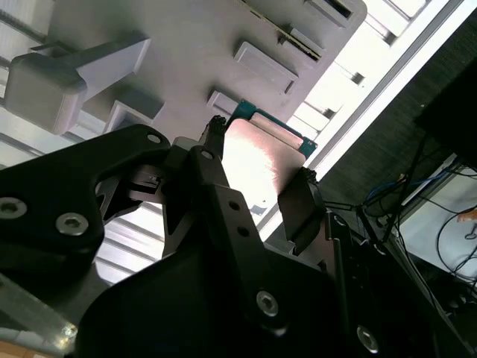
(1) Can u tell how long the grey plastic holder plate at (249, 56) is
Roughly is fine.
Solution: Approximately 6 cm.
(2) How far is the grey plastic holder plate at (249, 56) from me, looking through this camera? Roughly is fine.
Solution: Around 24 cm.
